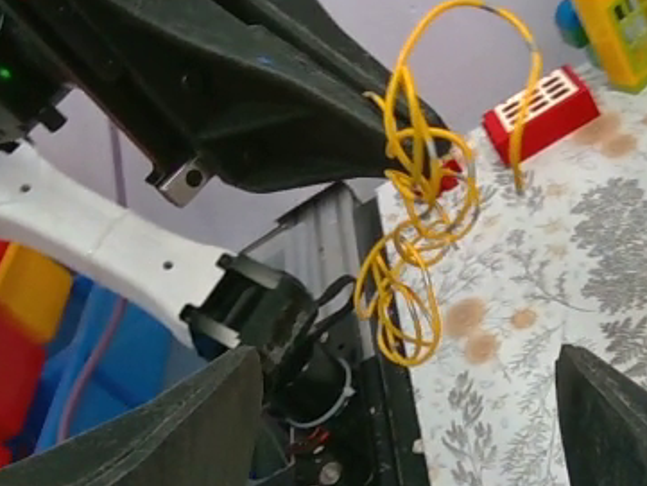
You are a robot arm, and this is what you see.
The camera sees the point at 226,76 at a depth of 20 cm.
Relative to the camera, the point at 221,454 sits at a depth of 12 cm.
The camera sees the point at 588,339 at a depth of 46 cm.
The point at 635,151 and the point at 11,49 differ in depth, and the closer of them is the point at 11,49.
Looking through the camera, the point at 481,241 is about 61 cm away.
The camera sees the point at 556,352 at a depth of 47 cm.
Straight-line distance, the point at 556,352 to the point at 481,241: 16 cm.
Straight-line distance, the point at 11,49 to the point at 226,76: 16 cm.
